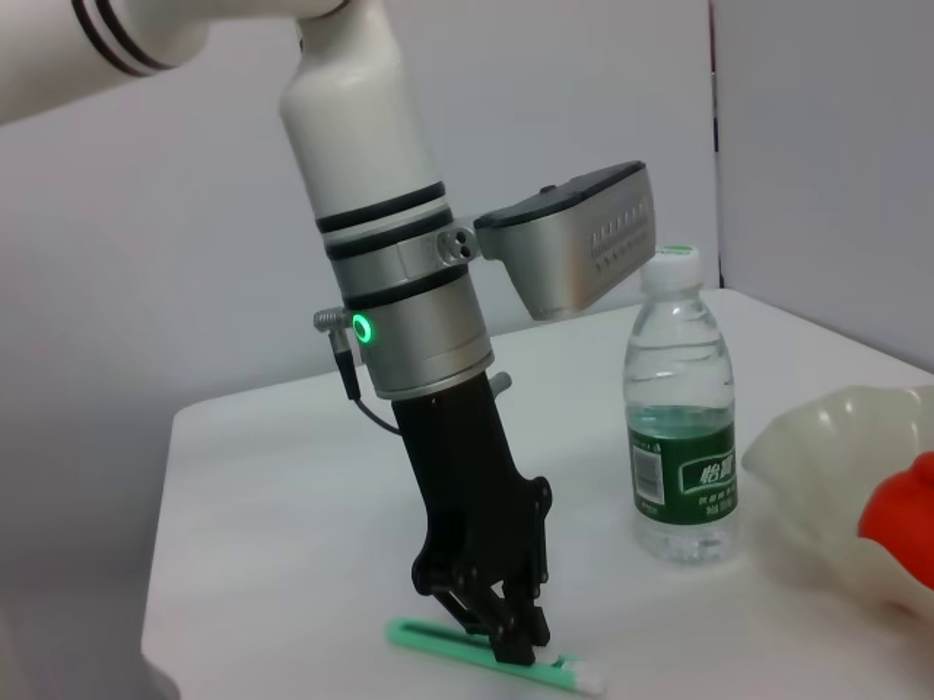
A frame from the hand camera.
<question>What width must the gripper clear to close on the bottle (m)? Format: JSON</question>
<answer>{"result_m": 0.059}</answer>
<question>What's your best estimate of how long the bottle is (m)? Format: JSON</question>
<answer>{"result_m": 0.179}</answer>
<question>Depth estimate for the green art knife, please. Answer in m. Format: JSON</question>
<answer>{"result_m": 0.446}</answer>
